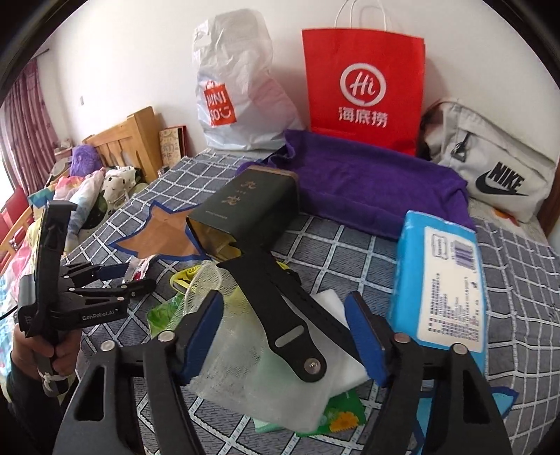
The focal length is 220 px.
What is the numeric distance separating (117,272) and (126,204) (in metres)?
0.203

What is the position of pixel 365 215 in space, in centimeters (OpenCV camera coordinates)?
(9.4, -2.6, 24.0)

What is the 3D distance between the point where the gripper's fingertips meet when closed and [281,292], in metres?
0.009

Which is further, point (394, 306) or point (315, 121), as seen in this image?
point (315, 121)

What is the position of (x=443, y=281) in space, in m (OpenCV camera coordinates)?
(0.126, 0.034, 0.135)

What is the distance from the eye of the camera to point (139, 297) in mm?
209

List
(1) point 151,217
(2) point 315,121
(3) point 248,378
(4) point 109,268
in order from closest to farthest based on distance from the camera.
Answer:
(3) point 248,378, (4) point 109,268, (1) point 151,217, (2) point 315,121

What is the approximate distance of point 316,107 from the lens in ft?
1.243

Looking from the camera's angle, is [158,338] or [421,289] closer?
[158,338]

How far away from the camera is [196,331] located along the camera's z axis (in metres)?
0.076

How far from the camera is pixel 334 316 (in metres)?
0.151

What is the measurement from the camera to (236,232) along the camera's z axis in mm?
190

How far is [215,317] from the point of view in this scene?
0.096 m

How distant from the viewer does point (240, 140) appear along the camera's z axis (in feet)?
1.398

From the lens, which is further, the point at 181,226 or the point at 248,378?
the point at 181,226

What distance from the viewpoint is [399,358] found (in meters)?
0.061

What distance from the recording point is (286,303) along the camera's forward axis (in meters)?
0.129

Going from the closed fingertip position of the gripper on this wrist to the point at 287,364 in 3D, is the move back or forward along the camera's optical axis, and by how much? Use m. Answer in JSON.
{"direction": "back", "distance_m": 0.020}

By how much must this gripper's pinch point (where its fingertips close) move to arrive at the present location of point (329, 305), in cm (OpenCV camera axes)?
(3.4, 1.6, 3.1)

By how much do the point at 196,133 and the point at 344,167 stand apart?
2.067 feet

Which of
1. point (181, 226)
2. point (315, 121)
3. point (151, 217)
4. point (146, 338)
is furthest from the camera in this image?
point (315, 121)

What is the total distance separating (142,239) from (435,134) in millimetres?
554

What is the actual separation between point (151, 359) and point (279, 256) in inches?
7.66

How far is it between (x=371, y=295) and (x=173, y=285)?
187 mm

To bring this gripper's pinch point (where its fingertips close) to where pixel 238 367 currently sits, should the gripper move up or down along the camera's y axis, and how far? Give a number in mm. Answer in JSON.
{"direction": "down", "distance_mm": 38}

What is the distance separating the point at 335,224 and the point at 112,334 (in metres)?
0.315

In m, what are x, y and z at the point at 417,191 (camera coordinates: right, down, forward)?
(0.224, -0.079, 0.308)
